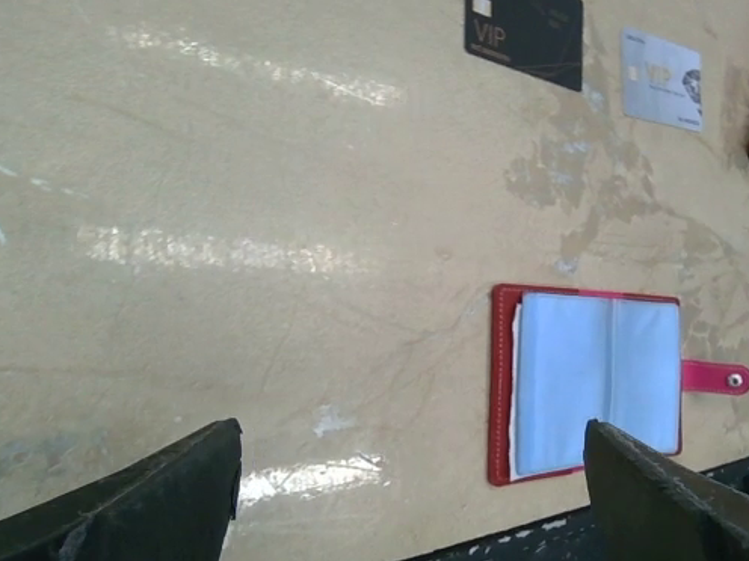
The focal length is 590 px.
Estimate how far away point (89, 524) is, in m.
0.08
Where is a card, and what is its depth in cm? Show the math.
Position in the image: (660, 68)
Endpoints: (662, 39), (662, 122)
Size in pixels = 122 - 39 = 83 px
Real size ≈ 5.4 cm
Depth = focal length × real size / size in pixels = 590 × 5.4 / 83 = 38.4 cm
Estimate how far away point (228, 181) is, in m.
0.22
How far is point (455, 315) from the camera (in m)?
0.29
